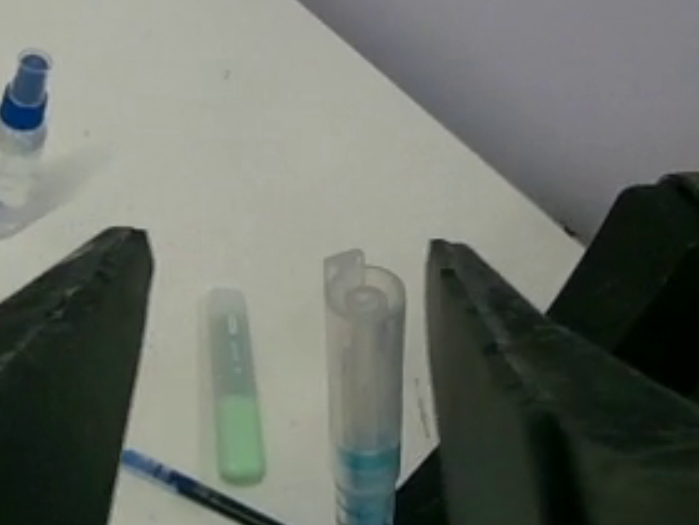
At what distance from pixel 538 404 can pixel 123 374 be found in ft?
0.233

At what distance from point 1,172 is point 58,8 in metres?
0.215

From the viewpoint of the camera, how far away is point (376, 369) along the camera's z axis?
14.6cm

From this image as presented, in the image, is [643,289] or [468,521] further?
[643,289]

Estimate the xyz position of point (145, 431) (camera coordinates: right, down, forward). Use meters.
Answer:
(-0.108, 0.088, 0.526)

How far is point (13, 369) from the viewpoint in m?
0.092

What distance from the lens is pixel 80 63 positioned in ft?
2.153

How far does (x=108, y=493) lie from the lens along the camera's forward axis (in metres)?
0.130

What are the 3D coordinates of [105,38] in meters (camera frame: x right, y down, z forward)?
(-0.175, -0.160, 0.681)

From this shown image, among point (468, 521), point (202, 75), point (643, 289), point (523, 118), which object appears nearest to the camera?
point (468, 521)

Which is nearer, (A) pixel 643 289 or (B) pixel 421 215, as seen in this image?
(A) pixel 643 289

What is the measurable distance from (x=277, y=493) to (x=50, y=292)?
43.9 cm

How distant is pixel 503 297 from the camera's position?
0.117m

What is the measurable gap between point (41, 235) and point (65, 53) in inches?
6.21

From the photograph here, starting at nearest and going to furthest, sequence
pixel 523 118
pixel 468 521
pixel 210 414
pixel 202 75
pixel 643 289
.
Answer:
pixel 468 521
pixel 643 289
pixel 210 414
pixel 202 75
pixel 523 118

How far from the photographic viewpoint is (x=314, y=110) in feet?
2.388

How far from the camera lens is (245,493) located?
530 mm

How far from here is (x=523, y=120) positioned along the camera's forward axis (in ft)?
2.590

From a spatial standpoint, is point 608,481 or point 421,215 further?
point 421,215

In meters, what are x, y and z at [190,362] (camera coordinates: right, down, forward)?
(-0.090, 0.055, 0.560)

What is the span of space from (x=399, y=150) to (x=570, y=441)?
0.676 meters

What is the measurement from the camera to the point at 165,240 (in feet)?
1.974

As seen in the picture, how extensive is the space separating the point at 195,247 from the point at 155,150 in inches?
3.10
